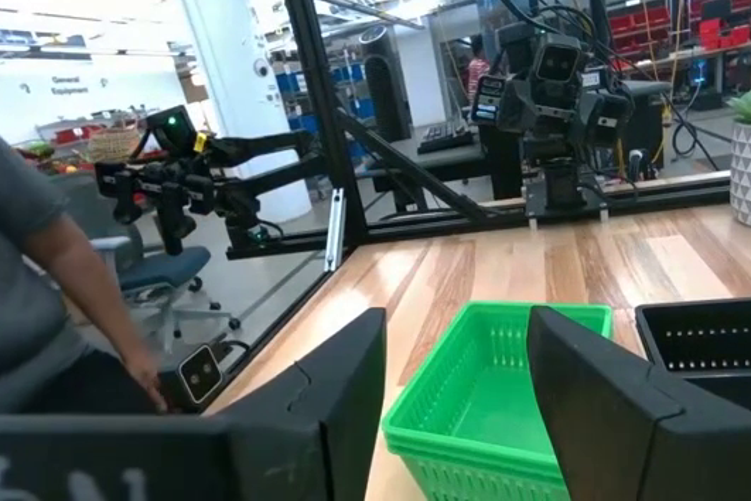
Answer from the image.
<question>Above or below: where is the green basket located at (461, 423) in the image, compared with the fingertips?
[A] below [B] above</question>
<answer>[A]</answer>
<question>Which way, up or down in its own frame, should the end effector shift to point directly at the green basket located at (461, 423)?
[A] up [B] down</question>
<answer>[B]</answer>
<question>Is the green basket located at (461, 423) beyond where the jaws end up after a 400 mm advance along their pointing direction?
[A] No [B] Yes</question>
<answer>[A]</answer>
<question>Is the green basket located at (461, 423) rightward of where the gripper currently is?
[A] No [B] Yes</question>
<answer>[B]</answer>
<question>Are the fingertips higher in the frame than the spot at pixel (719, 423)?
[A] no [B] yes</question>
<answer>[B]</answer>
